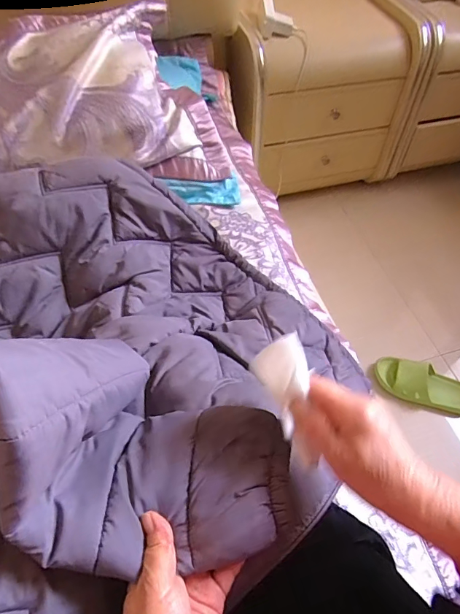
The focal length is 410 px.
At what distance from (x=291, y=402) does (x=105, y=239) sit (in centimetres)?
37.4

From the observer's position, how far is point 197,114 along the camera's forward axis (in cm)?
75.9

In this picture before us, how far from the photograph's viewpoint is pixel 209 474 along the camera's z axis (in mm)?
318

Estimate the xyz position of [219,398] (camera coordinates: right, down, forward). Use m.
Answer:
(-0.010, 0.092, 0.403)

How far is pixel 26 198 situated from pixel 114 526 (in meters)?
0.433

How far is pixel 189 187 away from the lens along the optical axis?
0.748 meters

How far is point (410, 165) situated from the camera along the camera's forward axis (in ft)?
4.326

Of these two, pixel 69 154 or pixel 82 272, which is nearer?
pixel 82 272

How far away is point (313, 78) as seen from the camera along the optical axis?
1062 millimetres

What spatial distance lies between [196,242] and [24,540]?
44.1 centimetres

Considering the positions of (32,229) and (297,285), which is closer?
(32,229)

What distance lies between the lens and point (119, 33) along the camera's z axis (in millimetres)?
781

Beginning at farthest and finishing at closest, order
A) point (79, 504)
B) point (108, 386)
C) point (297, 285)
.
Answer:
point (297, 285)
point (108, 386)
point (79, 504)

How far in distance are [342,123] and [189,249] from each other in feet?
2.609

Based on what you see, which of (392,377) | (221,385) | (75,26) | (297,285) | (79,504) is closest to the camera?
(79,504)

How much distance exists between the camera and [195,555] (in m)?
0.288

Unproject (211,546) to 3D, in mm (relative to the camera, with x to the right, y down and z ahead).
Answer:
(-13, 172, 283)

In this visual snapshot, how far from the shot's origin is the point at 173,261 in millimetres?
608

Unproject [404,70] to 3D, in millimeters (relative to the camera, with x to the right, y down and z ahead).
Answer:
(457, -610, 1098)

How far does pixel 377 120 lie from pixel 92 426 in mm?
1192

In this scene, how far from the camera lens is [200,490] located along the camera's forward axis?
308 millimetres

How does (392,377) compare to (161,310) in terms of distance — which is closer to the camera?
(161,310)

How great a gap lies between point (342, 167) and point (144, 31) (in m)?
0.671
